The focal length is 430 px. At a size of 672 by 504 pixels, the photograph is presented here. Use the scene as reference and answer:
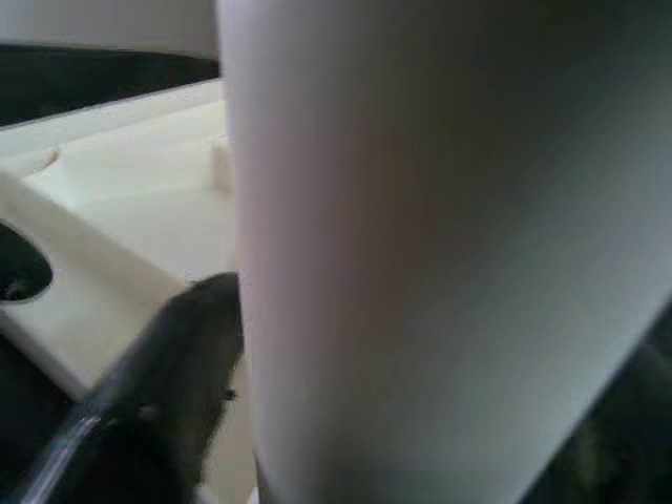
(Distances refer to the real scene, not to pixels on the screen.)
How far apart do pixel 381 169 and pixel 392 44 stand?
0.01 meters

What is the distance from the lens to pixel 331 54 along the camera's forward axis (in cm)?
4.1

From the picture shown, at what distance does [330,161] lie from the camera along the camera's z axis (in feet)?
0.15

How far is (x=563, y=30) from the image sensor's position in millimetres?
36

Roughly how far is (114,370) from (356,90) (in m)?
0.05

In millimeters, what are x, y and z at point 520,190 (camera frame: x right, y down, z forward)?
(19, -6, 44)

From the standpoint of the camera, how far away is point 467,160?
43 millimetres

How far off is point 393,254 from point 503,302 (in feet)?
0.05

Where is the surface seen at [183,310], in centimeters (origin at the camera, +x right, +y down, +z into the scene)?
(-2.5, 1.0, 6.9)

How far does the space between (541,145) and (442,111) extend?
10 millimetres

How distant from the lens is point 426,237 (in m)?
0.05

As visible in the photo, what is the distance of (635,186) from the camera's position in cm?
4.5

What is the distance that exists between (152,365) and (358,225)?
3.7cm

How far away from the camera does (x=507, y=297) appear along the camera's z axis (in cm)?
5.0

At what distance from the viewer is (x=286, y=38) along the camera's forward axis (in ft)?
0.14

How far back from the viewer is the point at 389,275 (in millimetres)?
50

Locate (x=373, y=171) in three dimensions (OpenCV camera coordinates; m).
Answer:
(0.004, -0.008, 0.045)
